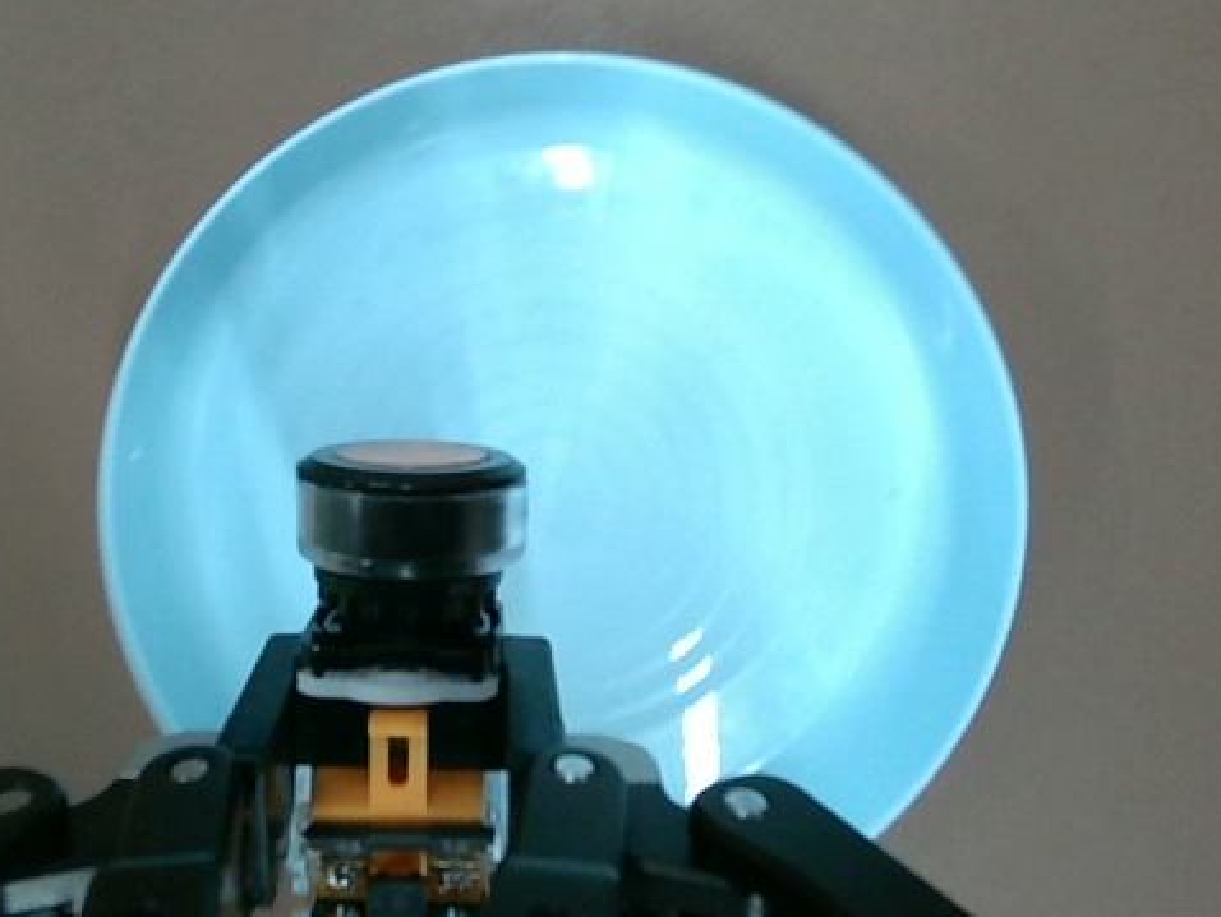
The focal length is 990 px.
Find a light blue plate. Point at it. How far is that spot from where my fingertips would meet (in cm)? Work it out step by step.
Where the fingertips would meet: pixel (405, 730), depth ≈ 16.4 cm
Light blue plate: pixel (609, 269), depth ≈ 20.7 cm
Ahead = object depth − fingertip depth = 20.7 − 16.4 = 4.3 cm
Right of the fingertips ≈ 4.0 cm
Down from the fingertips ≈ -8.0 cm
Total distance = √(ahead² + right² + down²) = √(4.3² + 4.0² + (-8.0)²) = 9.9 cm
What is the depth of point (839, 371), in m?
0.20
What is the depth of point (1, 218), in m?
0.22
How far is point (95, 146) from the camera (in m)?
0.21
